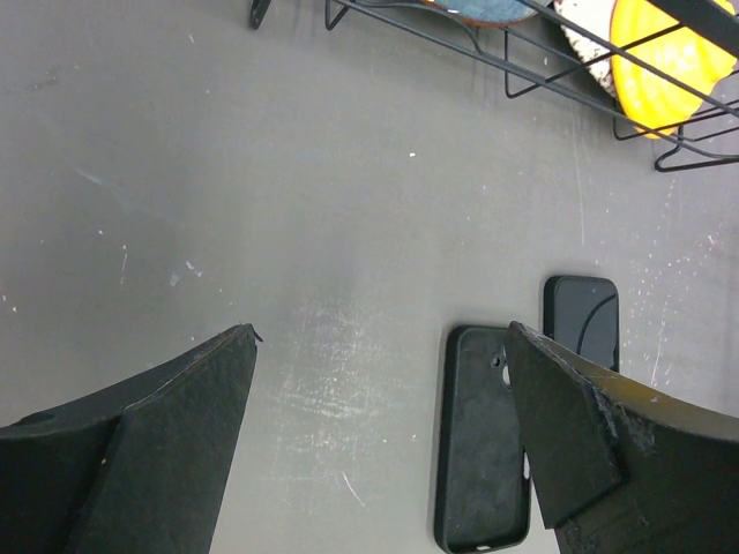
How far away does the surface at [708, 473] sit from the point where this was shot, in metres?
0.056 m
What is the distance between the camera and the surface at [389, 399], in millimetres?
284 mm
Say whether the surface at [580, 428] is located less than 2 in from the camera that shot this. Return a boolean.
false
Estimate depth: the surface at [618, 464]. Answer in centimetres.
7.7 cm
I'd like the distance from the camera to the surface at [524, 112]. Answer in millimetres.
348 mm
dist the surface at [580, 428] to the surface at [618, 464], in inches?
0.6 in
